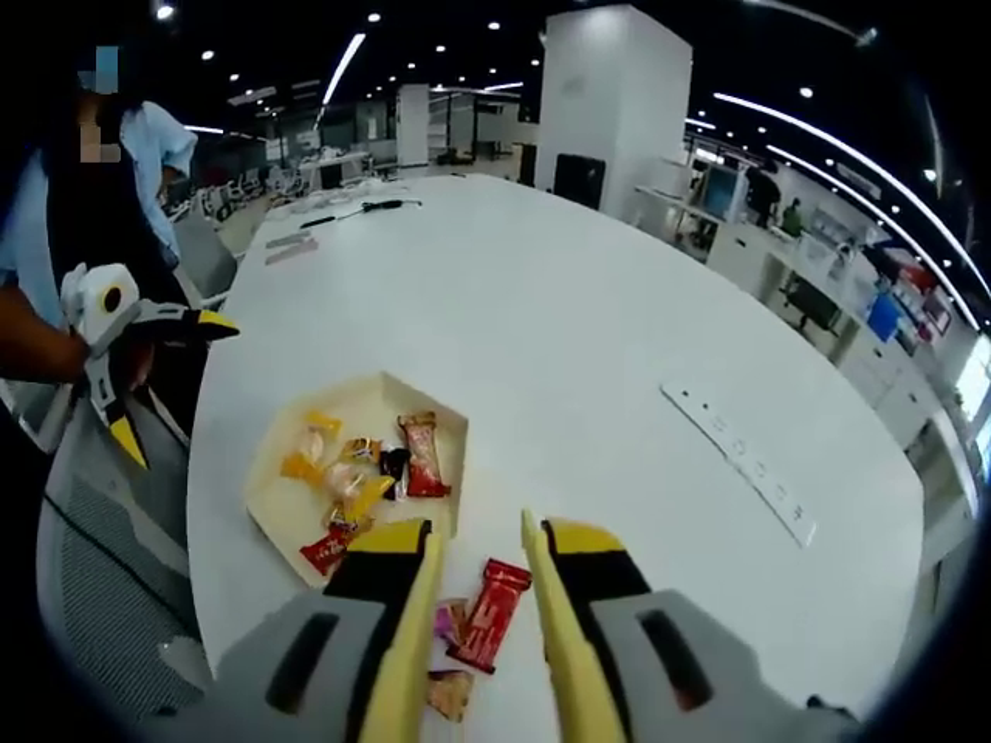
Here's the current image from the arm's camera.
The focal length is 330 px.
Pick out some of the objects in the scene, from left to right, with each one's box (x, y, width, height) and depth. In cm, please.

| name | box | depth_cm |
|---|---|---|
| beige octagonal tray | [245, 373, 223, 215] | 23.2 |
| red candy bar | [300, 523, 56, 53] | 19.9 |
| brown wrapped snack | [339, 438, 43, 26] | 27.5 |
| yellow wrapped candy | [344, 475, 51, 48] | 23.6 |
| gray mesh chair | [367, 139, 31, 36] | 461.6 |
| red candy bar | [398, 412, 53, 85] | 25.6 |
| red candy bar | [447, 559, 84, 114] | 17.8 |
| black office chair | [519, 144, 18, 43] | 293.4 |
| black office chair | [553, 155, 52, 56] | 224.0 |

